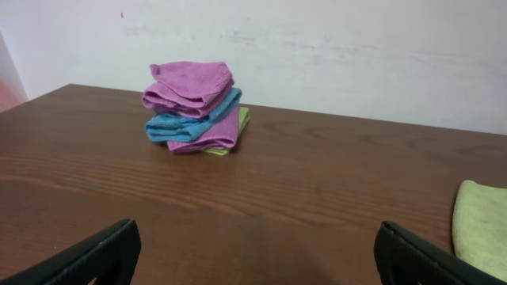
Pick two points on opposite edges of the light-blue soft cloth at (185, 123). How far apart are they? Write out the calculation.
Real size ≈ 15.4 cm
Opposite edges: (148, 136), (233, 107)
Size in pixels = √((233 - 148)² + (136 - 107)²) = 90 px
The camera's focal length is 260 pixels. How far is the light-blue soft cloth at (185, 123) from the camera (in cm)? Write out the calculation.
Distance from the camera = focal length × real size / size in pixels = 260 × 15.4 / 90 = 44.5 cm
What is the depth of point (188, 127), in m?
0.396
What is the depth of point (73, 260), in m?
0.064
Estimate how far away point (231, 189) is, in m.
0.366
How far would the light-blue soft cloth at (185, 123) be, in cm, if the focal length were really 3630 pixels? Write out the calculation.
Distance from the camera = focal length × real size / size in pixels = 3630 × 15.4 / 90 = 621.1 cm
